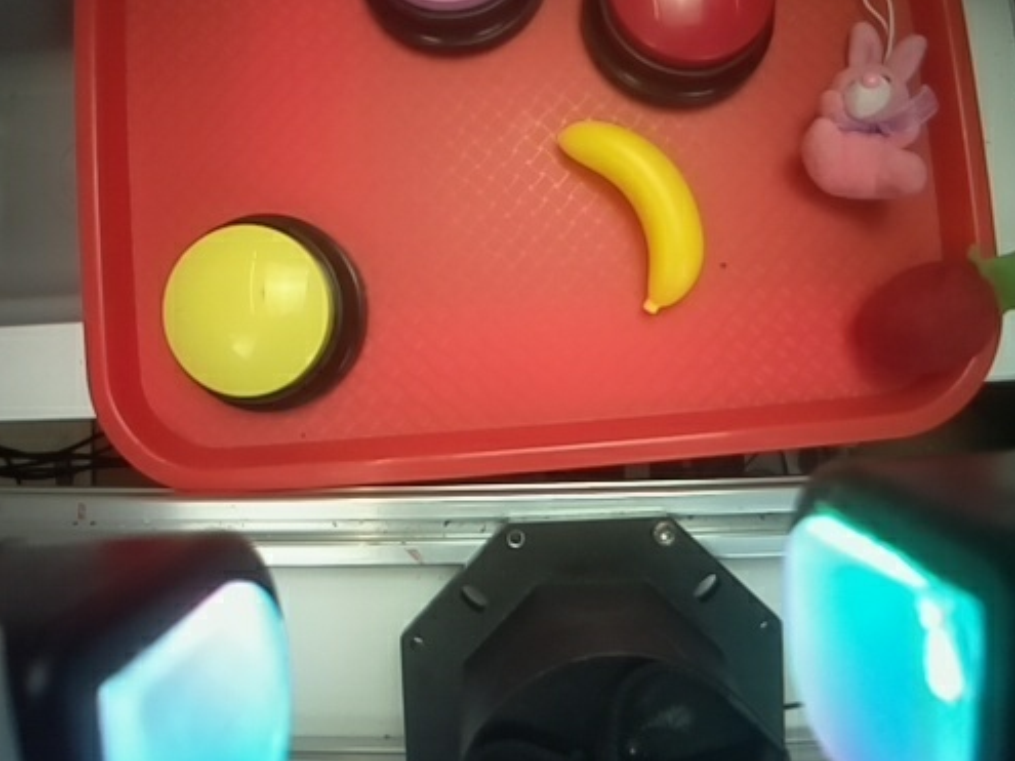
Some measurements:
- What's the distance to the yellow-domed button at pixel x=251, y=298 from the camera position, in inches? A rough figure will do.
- about 11 inches
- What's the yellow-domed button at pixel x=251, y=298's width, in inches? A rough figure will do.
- about 3 inches
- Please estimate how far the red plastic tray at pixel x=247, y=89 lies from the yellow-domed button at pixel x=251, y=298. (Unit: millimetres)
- about 105 millimetres
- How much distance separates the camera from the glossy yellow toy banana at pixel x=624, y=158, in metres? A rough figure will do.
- about 0.28 metres
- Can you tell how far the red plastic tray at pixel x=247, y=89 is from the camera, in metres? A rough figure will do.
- about 0.30 metres
